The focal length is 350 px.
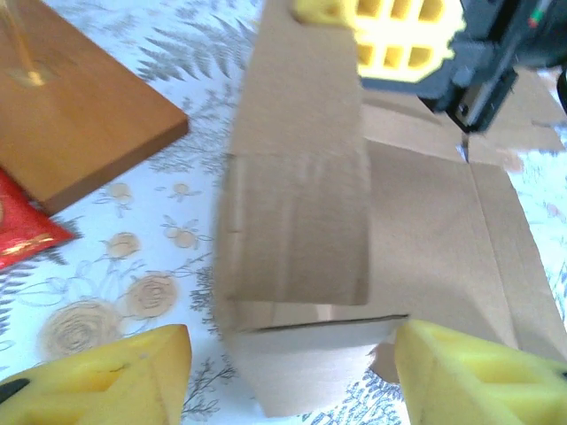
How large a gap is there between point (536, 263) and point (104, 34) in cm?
44.5

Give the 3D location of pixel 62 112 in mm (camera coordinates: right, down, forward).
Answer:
(-162, -73, 246)

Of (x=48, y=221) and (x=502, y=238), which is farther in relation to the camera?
(x=502, y=238)

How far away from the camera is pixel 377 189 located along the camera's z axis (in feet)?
0.97

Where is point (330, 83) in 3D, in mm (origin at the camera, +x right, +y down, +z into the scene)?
(13, -38, 100)

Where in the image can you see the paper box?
[301,221]

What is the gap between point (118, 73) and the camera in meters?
0.28

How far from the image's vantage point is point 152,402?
0.233 ft

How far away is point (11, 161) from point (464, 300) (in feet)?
1.06

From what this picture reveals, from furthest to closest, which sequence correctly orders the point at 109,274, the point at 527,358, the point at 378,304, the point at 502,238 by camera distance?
the point at 502,238 → the point at 378,304 → the point at 109,274 → the point at 527,358

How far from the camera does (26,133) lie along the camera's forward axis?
0.23m

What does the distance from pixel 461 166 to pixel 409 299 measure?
6.48 inches

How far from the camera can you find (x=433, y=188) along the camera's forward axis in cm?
31.3

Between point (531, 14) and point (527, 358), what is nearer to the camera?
point (527, 358)

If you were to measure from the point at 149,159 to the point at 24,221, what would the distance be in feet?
0.30

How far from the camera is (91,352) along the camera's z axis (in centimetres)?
7.5

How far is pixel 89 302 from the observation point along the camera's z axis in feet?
0.65

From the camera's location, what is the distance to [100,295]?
0.20 metres
